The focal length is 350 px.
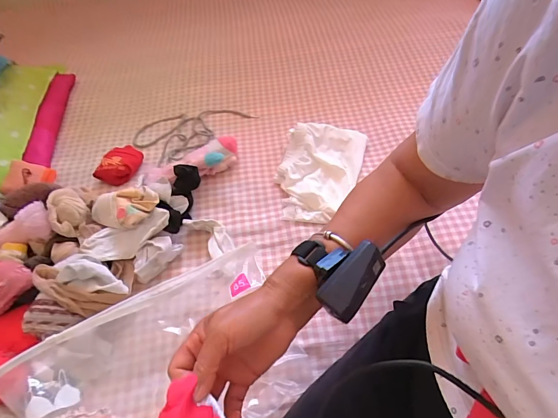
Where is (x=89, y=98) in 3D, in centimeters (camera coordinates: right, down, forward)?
(-47.1, -27.4, 87.1)

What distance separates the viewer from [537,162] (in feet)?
0.575

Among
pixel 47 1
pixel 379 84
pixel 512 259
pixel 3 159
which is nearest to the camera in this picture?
pixel 512 259

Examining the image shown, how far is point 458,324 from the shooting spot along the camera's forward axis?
0.234 m

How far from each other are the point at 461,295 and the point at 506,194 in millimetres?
72

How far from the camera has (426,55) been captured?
34.09 inches

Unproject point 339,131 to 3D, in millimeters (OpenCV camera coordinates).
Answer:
(125, -160, 719)

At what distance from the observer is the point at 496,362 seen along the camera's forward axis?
20.7cm

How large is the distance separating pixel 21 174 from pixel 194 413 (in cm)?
62.8

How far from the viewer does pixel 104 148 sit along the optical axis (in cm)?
77.7

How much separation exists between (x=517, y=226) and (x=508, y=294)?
0.130 ft

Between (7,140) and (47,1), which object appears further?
(47,1)

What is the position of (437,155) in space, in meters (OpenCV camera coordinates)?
(0.127, -0.043, 0.283)

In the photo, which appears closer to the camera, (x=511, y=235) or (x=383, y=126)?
(x=511, y=235)

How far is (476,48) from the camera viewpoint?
0.706 ft

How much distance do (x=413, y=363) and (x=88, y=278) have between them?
17.18 inches

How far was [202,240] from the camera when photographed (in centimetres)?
62.0

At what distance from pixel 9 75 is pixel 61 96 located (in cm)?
11.6

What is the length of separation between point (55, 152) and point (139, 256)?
0.372 metres

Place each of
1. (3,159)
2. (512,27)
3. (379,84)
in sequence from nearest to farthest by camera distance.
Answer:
(512,27)
(3,159)
(379,84)

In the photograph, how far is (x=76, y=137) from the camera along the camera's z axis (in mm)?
785

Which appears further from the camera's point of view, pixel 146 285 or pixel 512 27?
pixel 146 285

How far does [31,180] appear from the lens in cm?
66.1
